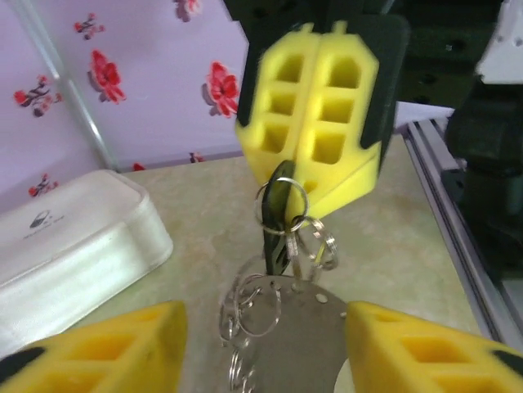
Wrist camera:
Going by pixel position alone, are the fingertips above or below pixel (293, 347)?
In the frame, the fingertips are above pixel (293, 347).

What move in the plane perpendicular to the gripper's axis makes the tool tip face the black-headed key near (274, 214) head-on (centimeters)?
Adjust 0.3 cm right and 1.5 cm up.

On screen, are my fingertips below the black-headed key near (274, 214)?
Yes.

